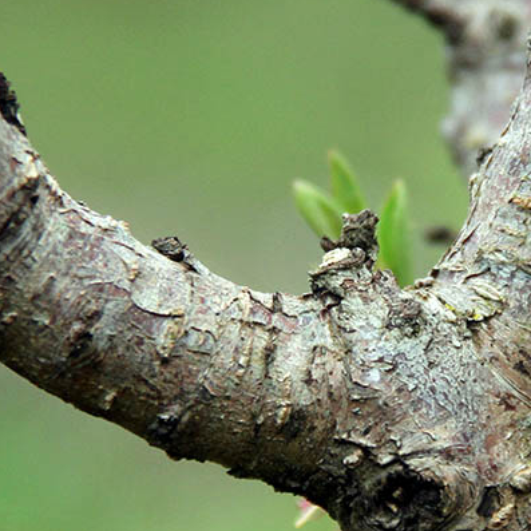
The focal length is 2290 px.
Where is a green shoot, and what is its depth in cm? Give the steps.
Location: (355, 202)
Edge pixels: (293, 181), (411, 253)
Apparent span = sqrt((411 - 293)**2 + (253 - 181)**2) = 138 px
Physical span ~ 2.5 cm
Distance = focal length * physical span / apparent span = 2290 * 2.5 / 138 = 41.5 cm
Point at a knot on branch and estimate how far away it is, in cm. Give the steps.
Location: (399, 507)
Edge pixels: (345, 508), (468, 500)
Apparent span = sqrt((468 - 345)**2 + (508 - 500)**2) = 123 px
Physical span ~ 1.8 cm
Distance = focal length * physical span / apparent span = 2290 * 1.8 / 123 = 33.5 cm
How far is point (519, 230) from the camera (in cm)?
35.3
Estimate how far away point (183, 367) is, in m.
0.333
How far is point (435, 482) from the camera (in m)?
0.340
